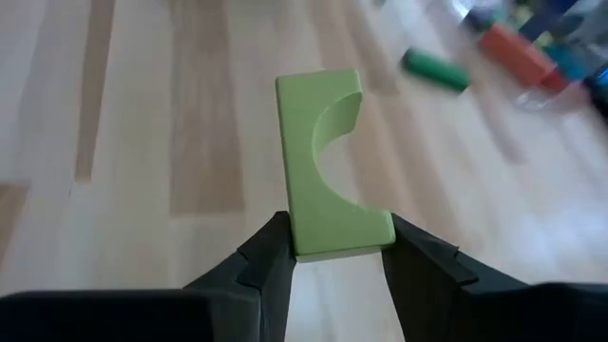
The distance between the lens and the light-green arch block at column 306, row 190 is 3.6 inches.
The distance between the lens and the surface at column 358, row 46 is 12.9 inches.
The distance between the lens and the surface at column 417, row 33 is 14.9 inches.
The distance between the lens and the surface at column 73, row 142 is 7.4 inches.
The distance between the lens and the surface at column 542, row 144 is 13.6 inches.
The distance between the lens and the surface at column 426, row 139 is 11.4 inches.
